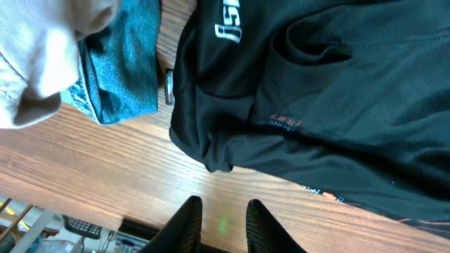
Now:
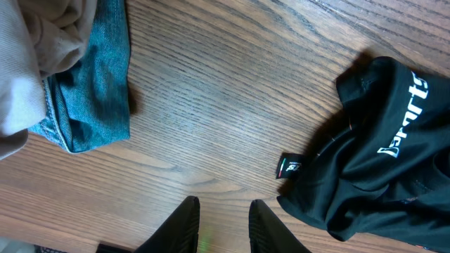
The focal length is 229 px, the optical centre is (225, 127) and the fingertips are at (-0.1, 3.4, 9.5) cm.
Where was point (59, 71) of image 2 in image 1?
[91, 31]
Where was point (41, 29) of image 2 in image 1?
out of view
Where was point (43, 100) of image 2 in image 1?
[77, 60]
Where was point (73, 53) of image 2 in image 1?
[105, 12]
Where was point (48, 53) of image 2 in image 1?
[82, 6]
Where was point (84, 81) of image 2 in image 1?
[114, 49]
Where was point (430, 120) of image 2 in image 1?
out of view
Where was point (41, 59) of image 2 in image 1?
[75, 13]
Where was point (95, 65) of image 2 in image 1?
[125, 31]
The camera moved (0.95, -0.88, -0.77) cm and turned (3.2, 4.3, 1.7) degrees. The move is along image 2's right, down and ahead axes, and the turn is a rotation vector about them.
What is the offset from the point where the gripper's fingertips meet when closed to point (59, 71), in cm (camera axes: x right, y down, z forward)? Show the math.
Match in image 1: (91, 31)
Lens distortion: small
Corrected for the turn = (91, 31) rotated by (-3.2, -4.3, -1.7) degrees = (67, 46)
Parallax in y = 46 - 71 = -25 px
Pixels from centre = 46 - 127 = -81 px
Depth = (focal length * move down - pixels from centre * move ahead) / parallax = (229 * (-0.88) - (-81) * (-0.77)) / (-25) = (-201.52 - 62.37) / (-25) = -263.89 / (-25) = 10.6 cm
Right of the camera = (x - centre x) * depth / focal length = (59 - 225) * 10.6 / 229 = -7.7 cm
Down from the camera = (y - centre y) * depth / focal length = (71 - 127) * 10.6 / 229 = -2.6 cm
From the fingertips = (right, down, depth) - fingertips = (-7.7, -2.6, 10.6) - (-0.1, 3.4, 9.5) = (-7.6, -6.0, 1.1) cm
If I closed now, would that point be between the fingertips? no
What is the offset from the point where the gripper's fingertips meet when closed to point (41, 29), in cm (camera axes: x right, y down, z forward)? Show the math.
Match in image 1: out of view, so can't triangulate
Depth by eye ~ 8.4 cm
Right of the camera = (x - centre x) * depth / focal length = (41 - 225) * 8.4 / 229 = -6.7 cm
Down from the camera = (y - centre y) * depth / focal length = (29 - 127) * 8.4 / 229 = -3.6 cm
From the fingertips = (right, down, depth) - fingertips = (-6.7, -3.6, 8.4) - (-0.1, 3.4, 9.5) = (-6.6, -7.0, -1.1) cm
If I closed now, would that point be between the fingertips? no
